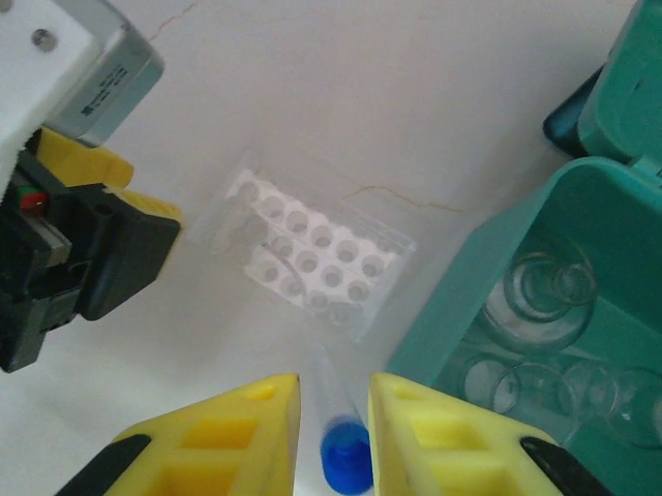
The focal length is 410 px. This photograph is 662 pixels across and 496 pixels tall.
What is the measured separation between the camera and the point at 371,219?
0.301 meters

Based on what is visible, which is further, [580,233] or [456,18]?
[456,18]

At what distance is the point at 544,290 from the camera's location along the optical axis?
0.735 ft

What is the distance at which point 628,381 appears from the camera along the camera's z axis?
229 millimetres

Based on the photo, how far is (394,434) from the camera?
6.4 centimetres

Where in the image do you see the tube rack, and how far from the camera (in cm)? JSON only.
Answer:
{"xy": [311, 262], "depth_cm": 29.6}

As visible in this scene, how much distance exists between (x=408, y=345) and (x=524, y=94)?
0.216m

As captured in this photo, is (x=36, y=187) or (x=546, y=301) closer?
(x=36, y=187)

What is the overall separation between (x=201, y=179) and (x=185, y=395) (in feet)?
0.514

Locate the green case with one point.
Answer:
(487, 248)

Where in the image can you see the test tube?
(337, 434)

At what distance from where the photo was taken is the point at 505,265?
17.5cm

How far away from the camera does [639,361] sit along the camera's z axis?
0.918 ft

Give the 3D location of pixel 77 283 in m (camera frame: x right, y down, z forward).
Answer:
(-0.094, 0.013, 0.151)

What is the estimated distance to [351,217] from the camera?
30.1cm

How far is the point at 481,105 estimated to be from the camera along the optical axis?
31.4 centimetres

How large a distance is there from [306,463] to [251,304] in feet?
0.377

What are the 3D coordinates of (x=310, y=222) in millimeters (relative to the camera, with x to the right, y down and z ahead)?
(-13, -19, 301)

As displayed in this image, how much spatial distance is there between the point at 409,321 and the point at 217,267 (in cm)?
14.3
